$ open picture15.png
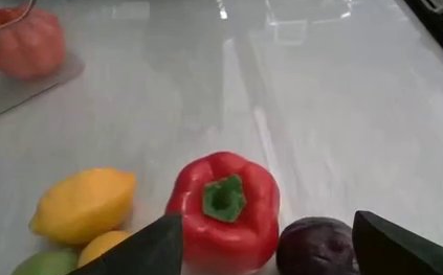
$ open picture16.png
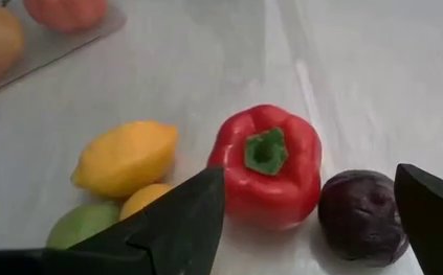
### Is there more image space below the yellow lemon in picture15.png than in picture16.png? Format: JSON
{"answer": "no"}

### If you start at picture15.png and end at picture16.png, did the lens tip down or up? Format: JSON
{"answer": "down"}

